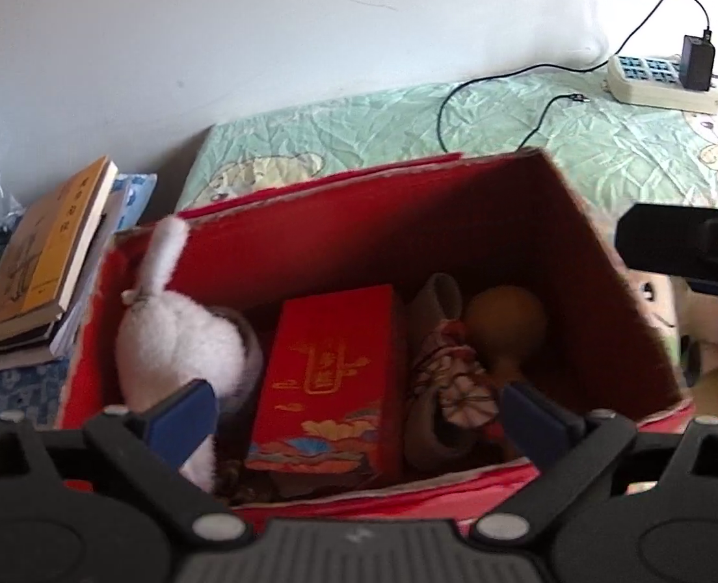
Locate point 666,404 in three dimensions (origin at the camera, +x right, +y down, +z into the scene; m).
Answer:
(0.130, 0.050, 0.173)

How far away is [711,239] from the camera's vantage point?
0.09 m

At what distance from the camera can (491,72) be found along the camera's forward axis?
60.3 centimetres

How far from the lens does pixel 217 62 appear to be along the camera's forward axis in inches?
22.64

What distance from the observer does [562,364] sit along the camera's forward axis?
0.29 metres

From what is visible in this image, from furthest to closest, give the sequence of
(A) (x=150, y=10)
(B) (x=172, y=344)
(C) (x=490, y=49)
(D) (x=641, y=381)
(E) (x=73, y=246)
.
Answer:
(C) (x=490, y=49) > (A) (x=150, y=10) > (E) (x=73, y=246) > (B) (x=172, y=344) > (D) (x=641, y=381)

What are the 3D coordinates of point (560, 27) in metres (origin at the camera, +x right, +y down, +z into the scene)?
(0.275, -0.356, 0.547)

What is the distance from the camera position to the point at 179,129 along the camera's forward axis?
646 millimetres

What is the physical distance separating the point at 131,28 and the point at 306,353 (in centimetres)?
51.9

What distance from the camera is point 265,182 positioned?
51.8 centimetres

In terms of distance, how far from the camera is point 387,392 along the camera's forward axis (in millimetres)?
273

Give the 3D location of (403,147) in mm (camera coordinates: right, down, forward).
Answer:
(50, -161, 523)

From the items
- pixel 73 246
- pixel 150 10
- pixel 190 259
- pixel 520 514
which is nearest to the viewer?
pixel 520 514

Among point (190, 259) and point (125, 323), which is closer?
point (125, 323)

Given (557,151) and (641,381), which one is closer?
(641,381)

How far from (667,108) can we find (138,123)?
2.409ft

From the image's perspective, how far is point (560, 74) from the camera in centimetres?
58.0

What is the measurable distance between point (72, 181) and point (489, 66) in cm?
58.8

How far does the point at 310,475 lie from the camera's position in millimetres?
253

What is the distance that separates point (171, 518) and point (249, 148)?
0.57m

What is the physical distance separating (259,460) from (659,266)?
0.757ft

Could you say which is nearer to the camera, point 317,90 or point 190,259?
point 190,259

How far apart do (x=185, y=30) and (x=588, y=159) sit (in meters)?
0.52
